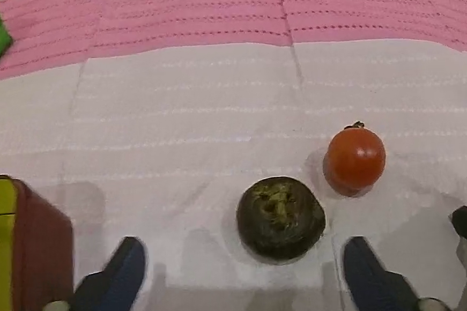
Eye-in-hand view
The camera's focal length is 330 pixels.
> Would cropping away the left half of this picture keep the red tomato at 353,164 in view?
yes
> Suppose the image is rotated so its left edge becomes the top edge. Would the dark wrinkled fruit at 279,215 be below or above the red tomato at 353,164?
above
